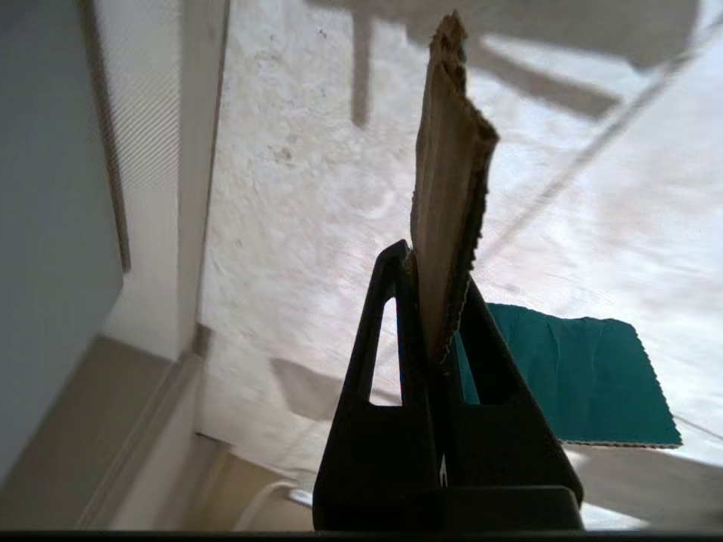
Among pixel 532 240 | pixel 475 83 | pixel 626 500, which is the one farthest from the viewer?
pixel 626 500

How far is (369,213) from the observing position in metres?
0.238

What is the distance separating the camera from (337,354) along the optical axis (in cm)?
36.4

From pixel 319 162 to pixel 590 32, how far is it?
0.119 meters

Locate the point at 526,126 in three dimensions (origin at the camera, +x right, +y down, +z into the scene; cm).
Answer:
(6.1, -5.3, 17.7)

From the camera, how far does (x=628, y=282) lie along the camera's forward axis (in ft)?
0.719

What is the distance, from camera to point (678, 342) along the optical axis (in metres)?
0.240

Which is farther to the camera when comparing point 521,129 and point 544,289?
point 544,289

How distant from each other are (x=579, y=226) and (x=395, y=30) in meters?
0.110

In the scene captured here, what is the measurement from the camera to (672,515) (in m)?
0.405

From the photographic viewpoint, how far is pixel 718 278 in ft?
0.661

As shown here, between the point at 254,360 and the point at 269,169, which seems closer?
the point at 269,169

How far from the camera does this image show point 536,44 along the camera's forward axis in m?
0.154

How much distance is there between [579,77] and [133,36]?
0.142m

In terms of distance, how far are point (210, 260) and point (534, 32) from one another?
23.2 cm

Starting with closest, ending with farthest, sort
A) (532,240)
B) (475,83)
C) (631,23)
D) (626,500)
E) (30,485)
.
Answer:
1. (631,23)
2. (475,83)
3. (532,240)
4. (30,485)
5. (626,500)

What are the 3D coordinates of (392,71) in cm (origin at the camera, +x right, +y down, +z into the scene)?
(1.1, -7.3, 17.7)

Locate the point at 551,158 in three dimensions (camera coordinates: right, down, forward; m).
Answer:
(0.073, -0.043, 0.183)

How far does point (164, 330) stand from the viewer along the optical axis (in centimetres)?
33.9

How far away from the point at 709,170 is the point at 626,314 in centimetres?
8.9

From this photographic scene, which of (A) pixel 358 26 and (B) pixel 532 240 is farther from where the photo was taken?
(B) pixel 532 240

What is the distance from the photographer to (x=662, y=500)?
1.273 ft

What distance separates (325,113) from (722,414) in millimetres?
279
